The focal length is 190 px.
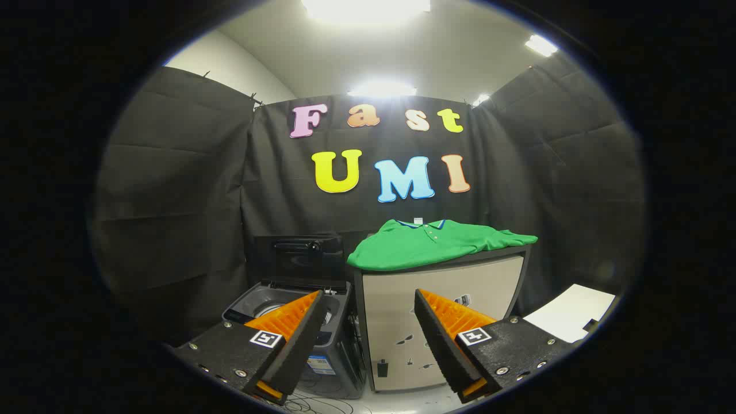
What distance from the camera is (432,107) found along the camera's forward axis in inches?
46.34

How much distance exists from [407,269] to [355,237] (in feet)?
2.693

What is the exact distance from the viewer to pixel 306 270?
620mm

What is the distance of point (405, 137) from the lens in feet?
3.782

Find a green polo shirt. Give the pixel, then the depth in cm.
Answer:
[428,244], 41.2 cm

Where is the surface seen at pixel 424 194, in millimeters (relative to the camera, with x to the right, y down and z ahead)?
(310, -142, 1119)

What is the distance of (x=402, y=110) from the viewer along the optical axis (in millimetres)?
1176

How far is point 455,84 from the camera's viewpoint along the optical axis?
80.69 inches

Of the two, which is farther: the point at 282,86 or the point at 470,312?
the point at 282,86

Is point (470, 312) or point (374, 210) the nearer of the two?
point (470, 312)

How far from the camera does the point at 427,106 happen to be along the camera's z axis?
3.872 feet

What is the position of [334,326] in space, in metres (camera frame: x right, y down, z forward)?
(-0.109, 0.361, 0.435)

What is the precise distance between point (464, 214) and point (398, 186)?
469 mm

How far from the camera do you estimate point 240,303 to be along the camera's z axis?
43.5 centimetres

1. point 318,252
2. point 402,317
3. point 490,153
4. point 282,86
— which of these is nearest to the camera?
point 402,317

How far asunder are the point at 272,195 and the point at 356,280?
0.964 metres

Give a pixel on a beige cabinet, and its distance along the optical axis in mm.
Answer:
(392, 310), 355 mm

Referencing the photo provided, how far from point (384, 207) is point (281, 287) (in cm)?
78.1

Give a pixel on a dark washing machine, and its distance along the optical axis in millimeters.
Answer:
[330,350], 359 millimeters

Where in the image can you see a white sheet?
[569,313]

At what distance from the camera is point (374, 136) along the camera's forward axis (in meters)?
1.176
